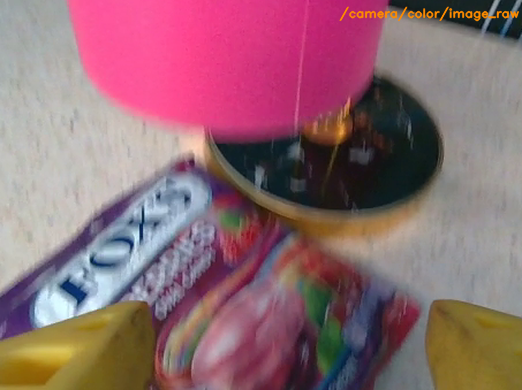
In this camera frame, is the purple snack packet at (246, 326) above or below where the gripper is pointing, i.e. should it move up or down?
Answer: The answer is down.
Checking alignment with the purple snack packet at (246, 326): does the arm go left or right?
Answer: I'm going with left.
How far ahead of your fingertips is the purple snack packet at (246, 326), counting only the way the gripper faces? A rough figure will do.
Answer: Looks like 65 mm.
